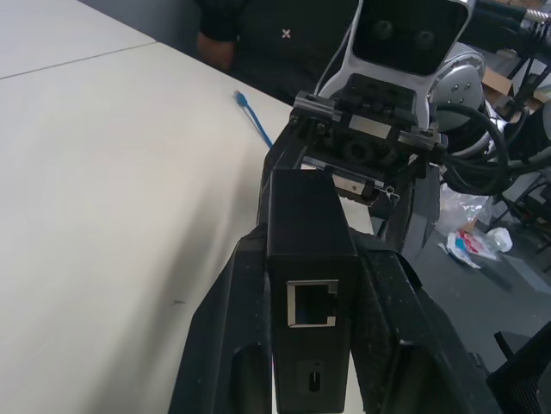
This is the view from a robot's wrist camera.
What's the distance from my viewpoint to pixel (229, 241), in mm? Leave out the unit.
249
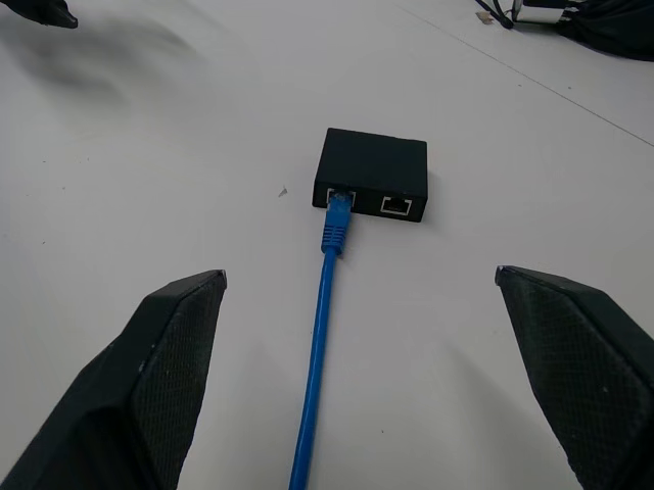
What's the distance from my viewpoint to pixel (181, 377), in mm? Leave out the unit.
72
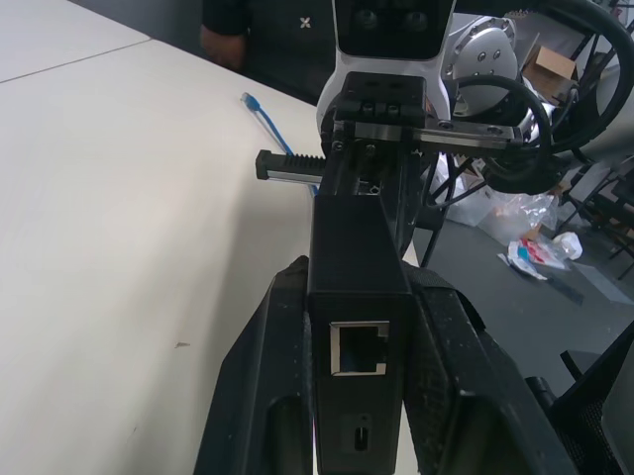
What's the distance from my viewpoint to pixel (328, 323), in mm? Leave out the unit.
71
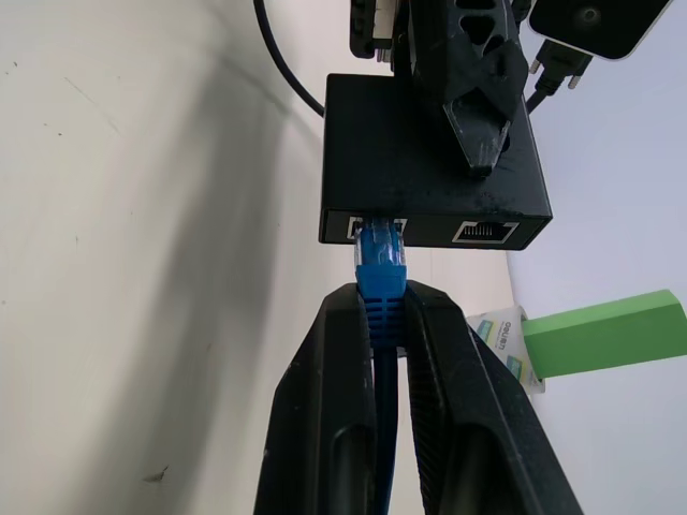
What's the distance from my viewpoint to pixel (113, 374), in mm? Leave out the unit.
117
